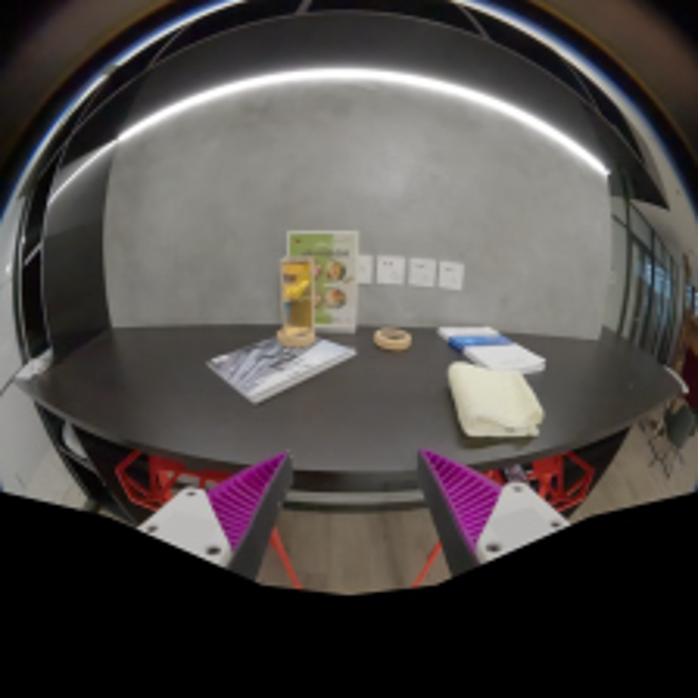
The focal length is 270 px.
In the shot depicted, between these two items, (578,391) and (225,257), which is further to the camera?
(225,257)

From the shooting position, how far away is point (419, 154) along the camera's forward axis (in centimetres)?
69.2

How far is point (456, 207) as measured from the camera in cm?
75.5

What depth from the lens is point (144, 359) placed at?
0.62 metres

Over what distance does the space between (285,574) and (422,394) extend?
1081 mm

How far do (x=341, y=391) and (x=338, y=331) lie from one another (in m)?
0.34

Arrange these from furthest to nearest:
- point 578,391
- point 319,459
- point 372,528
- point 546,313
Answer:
point 372,528, point 546,313, point 578,391, point 319,459

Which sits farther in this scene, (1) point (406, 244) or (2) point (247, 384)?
(1) point (406, 244)

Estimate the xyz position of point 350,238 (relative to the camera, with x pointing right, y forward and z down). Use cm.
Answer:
(0.3, 74.0, -31.6)

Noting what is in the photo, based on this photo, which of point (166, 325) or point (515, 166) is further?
point (166, 325)

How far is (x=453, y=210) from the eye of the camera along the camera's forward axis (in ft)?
2.49

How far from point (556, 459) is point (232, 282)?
1.19 m

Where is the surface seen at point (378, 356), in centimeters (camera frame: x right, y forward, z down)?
(7.4, 69.0, 2.1)

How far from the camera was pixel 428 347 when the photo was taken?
0.75 metres

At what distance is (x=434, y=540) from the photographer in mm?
1064

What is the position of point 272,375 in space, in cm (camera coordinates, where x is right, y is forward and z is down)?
(-16.3, 56.2, 5.7)

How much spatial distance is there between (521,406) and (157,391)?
750 mm

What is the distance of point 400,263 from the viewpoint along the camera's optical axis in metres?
0.82

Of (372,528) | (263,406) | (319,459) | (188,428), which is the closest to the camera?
(319,459)

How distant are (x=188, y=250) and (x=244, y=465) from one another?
79.3 centimetres

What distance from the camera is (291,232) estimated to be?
74.3cm

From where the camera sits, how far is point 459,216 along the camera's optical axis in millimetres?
766

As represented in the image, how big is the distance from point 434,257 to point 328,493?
3.812 feet
